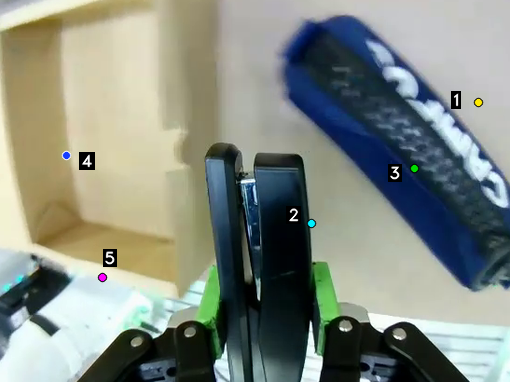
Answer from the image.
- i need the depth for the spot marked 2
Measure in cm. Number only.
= 29.1
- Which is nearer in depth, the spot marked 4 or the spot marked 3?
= spot marked 3
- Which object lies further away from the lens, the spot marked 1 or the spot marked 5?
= spot marked 5
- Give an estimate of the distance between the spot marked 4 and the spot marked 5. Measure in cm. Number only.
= 14.9
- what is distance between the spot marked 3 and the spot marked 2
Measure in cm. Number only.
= 13.3
